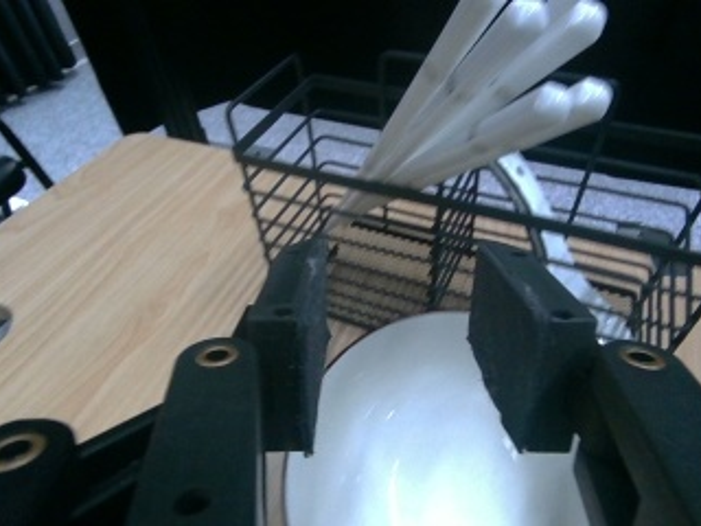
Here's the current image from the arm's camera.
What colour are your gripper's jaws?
They are black.
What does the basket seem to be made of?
It seems to be made of metal wire.
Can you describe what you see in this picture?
My black gripper jaws are over a shiny white dish on a wooden-looking table, with a black wire basket behind it holding several long white sticks.
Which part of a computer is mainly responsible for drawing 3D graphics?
The graphics card, or GPU
What distance separates the point at column 1, row 53 from the camera? A rough figure will do.
Roughly 183 cm
